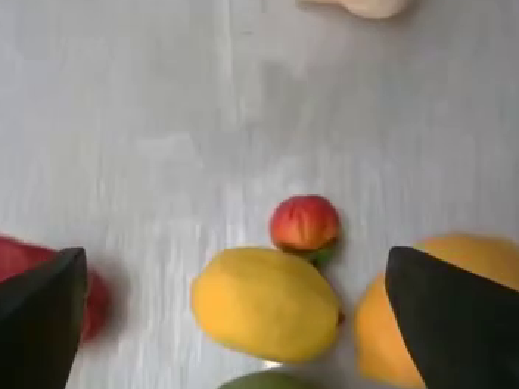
**Question:** Give the up/down error between the gripper's forward axis and the yellow lemon located at (266,307), measured in the wrist camera view.
(A) up by 6.0 centimeters
(B) down by 6.0 centimeters
**Answer:** (B) down by 6.0 centimeters

**Question:** Which way, and how far, should the hand shift sideways to be centered on the yellow lemon located at (266,307)?
(A) left by 2.0 centimeters
(B) right by 2.0 centimeters
**Answer:** (B) right by 2.0 centimeters

**Question:** Quick check: fingertips to the yellow lemon located at (266,307), along the approach axis, how far?
(A) 2.9 centimeters
(B) 12.1 centimeters
(C) 4.7 centimeters
(D) 7.5 centimeters
**Answer:** (D) 7.5 centimeters

